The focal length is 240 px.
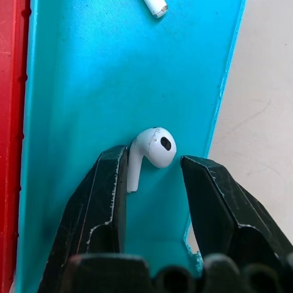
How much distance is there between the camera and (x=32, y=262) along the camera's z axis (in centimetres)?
7.9

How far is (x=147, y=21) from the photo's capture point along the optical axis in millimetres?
92

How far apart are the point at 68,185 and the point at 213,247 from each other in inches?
2.32

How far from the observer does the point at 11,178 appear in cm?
6.8

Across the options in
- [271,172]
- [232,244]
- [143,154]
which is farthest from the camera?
[271,172]

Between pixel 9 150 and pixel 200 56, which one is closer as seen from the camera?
pixel 9 150

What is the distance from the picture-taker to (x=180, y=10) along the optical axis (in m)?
0.093

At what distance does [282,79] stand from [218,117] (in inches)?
1.37

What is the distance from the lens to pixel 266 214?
65mm

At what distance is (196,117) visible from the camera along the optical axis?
0.105 m

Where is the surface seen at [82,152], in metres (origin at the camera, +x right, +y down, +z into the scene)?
(-0.026, 0.002, 0.097)

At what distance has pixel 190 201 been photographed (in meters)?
0.088

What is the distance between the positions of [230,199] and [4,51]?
0.287 feet

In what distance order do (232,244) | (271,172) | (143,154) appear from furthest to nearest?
(271,172) → (143,154) → (232,244)

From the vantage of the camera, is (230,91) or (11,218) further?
(230,91)

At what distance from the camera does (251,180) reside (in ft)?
0.403

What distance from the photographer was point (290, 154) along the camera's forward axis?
123mm

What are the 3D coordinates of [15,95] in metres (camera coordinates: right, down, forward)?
(-0.036, -0.014, 0.064)

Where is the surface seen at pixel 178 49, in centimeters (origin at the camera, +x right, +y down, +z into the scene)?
(1.3, -3.9, 9.6)

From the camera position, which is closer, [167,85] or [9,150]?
[9,150]

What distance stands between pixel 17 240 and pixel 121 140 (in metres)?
0.051

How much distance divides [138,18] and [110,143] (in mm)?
50
